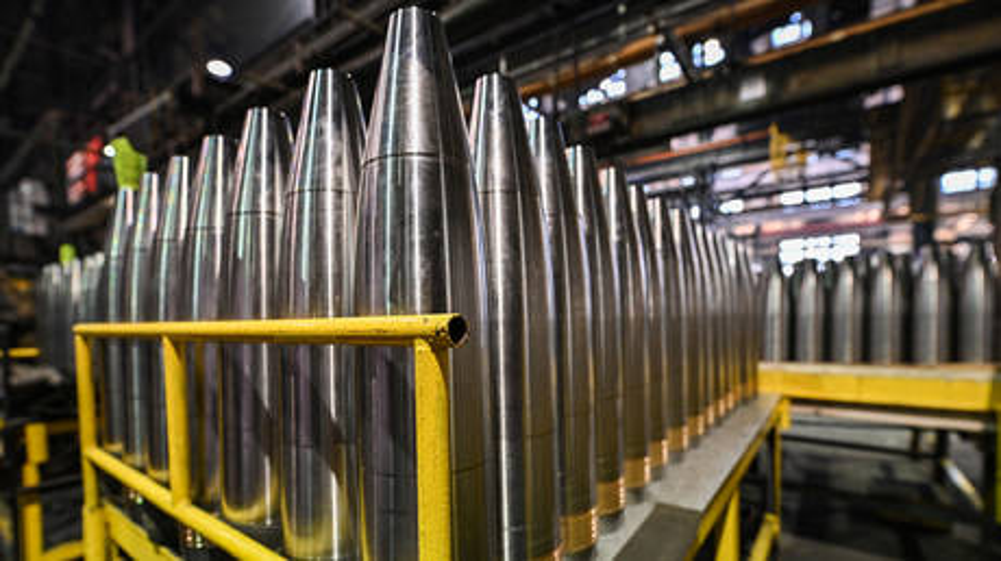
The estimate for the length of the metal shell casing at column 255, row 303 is 68 centimeters.
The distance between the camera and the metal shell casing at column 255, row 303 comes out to 83 centimeters.
